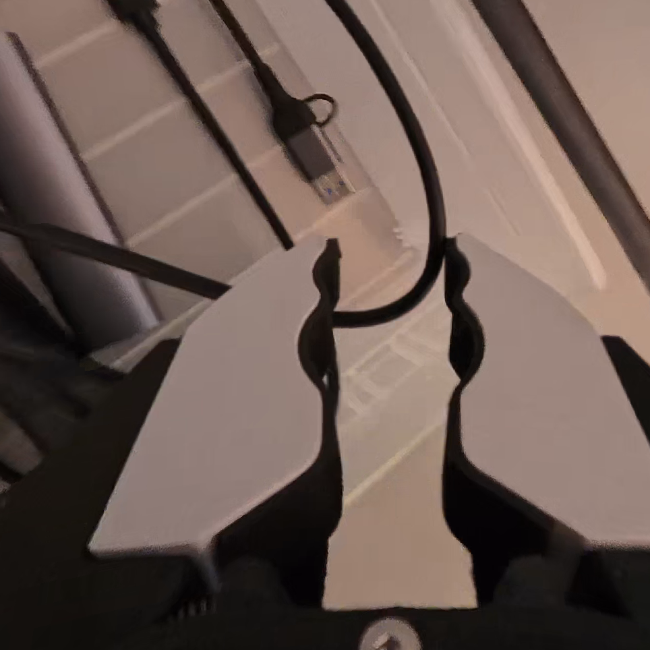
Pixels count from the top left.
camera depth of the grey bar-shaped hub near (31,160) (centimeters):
19
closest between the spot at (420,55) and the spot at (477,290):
spot at (477,290)
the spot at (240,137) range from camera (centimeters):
22
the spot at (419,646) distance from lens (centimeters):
5
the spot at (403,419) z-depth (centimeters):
15
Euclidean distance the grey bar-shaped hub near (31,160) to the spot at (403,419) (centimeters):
15
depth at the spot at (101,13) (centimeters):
20
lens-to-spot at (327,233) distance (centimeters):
23
